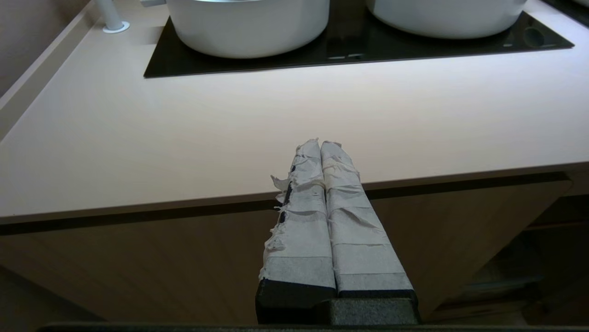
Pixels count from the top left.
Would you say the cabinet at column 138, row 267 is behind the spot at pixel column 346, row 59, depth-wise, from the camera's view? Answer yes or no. no
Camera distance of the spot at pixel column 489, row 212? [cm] Roughly 43.0 cm from the viewpoint.
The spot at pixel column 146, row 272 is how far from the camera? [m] Estimated at 0.436 m.
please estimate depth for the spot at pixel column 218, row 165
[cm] It's 36.6 cm away.
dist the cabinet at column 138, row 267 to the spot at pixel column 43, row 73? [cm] Roughly 37.2 cm in a straight line.
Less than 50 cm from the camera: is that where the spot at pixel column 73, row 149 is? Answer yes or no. yes
